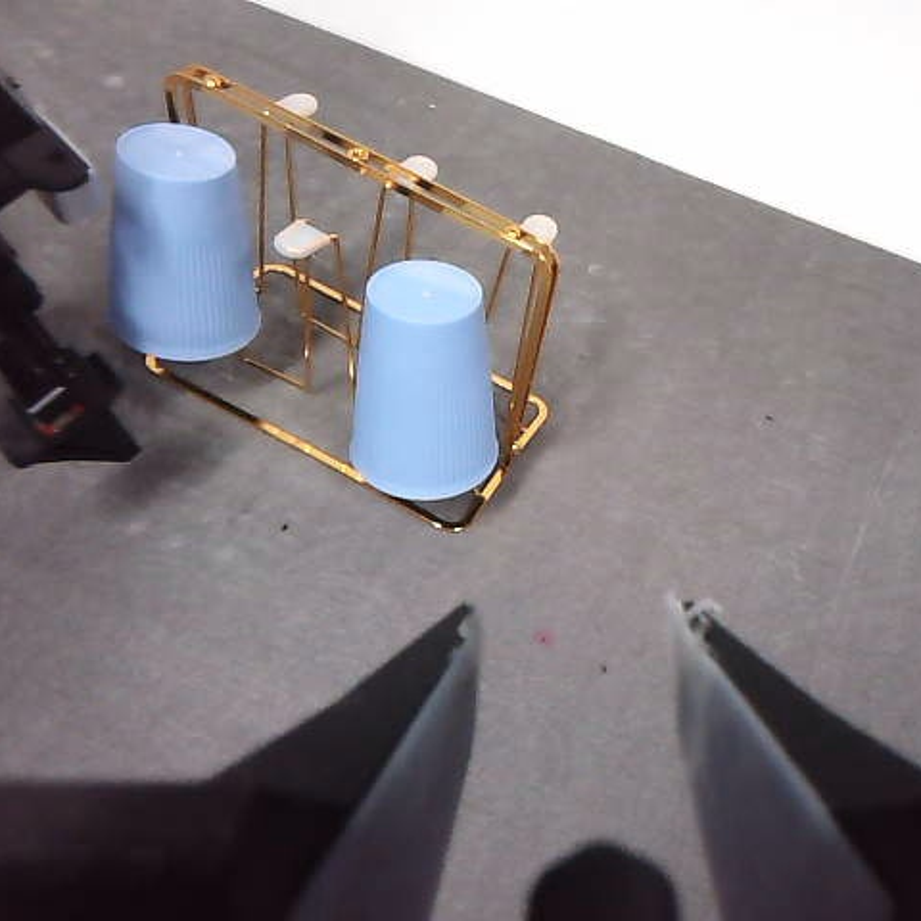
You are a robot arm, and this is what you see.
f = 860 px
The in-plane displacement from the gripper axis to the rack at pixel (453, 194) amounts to 2.6 inches to the left and 1.5 inches up.
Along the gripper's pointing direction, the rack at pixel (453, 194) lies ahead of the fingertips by 12.8 inches.
